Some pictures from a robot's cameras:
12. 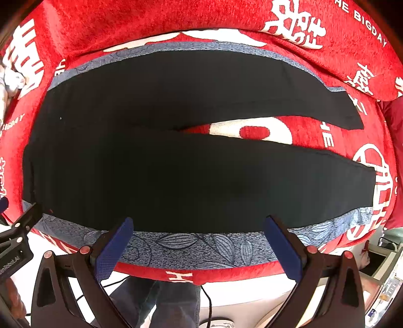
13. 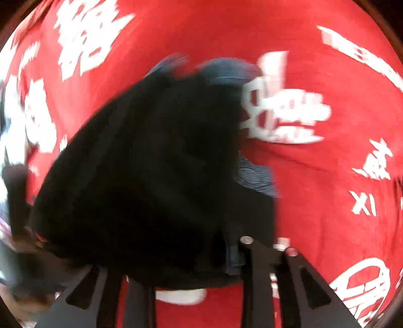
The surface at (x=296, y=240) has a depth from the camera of 19.2 cm.
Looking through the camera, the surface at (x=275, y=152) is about 25.1 cm away.
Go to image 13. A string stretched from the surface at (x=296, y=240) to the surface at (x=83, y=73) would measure 56.8 cm.
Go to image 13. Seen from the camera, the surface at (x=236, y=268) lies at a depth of 7.3 cm.
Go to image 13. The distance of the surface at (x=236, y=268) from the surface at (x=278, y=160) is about 22.4 cm.
